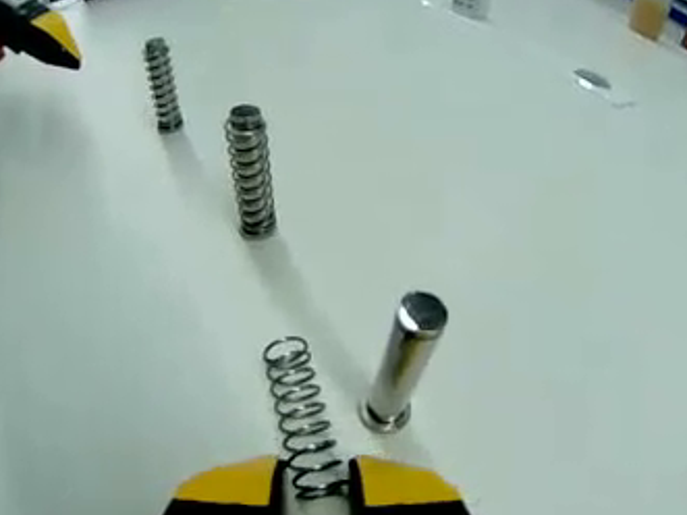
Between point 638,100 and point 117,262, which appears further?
point 638,100

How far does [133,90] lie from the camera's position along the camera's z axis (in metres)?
0.280

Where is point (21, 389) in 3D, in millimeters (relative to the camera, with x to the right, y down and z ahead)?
(-118, 49, 124)

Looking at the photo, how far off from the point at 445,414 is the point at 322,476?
0.045 metres

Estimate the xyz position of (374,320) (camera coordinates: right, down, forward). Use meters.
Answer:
(0.011, 0.023, 0.158)

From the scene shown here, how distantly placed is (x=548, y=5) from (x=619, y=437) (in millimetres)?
697

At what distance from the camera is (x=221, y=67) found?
30.5 cm

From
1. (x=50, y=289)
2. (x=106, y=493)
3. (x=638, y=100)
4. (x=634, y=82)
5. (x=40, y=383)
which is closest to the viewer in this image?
(x=106, y=493)

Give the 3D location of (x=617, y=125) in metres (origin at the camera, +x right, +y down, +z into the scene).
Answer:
(0.221, -0.104, 0.291)

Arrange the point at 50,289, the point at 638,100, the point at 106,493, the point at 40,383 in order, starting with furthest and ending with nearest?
the point at 638,100
the point at 50,289
the point at 40,383
the point at 106,493

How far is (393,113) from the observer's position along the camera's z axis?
0.262 metres

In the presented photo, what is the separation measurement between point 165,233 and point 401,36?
0.979ft

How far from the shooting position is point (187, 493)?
0.077 metres

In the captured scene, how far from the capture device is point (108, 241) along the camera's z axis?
177 millimetres

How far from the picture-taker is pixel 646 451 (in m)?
0.123

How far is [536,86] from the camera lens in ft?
1.047

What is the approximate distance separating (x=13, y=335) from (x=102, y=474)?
75 millimetres

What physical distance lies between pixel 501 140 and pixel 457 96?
2.27 inches

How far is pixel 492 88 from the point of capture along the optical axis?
30.3 cm

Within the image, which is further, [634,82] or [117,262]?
[634,82]

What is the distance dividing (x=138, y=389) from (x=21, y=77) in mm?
376

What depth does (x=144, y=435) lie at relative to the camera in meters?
0.121

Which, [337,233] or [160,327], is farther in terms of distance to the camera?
[337,233]
